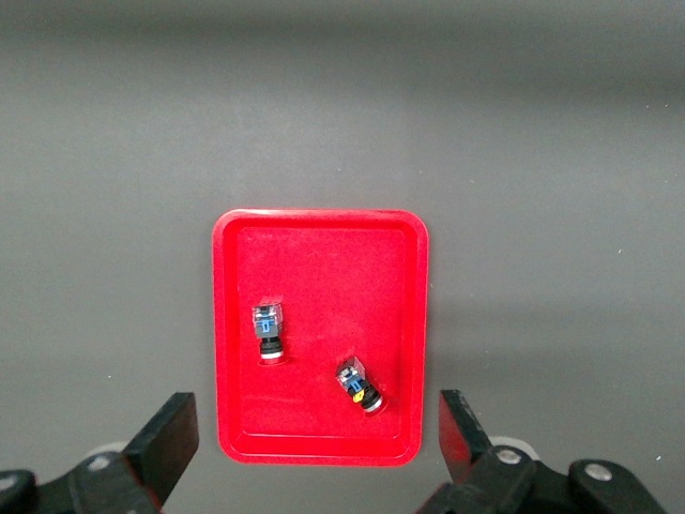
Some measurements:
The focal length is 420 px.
I'd like the distance from the camera to pixel 340,30. [millimetres] 506 millimeters
the depth at the red tray at 322,230, in millimetres? 531 millimeters
Quick one: depth of pixel 26,300, in millimetres? 551 millimeters
